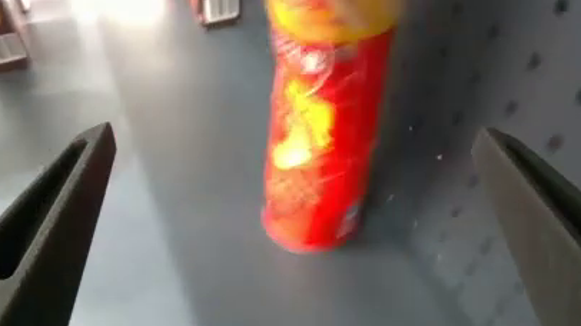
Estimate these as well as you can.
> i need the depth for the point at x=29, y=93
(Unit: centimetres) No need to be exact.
43 cm
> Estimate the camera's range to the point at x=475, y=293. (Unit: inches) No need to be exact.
11 in
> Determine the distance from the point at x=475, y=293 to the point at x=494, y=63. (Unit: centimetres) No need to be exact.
14 cm
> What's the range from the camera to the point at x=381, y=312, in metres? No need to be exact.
0.31 m
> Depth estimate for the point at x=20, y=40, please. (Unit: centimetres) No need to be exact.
44 cm
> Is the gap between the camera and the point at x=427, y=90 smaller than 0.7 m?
yes
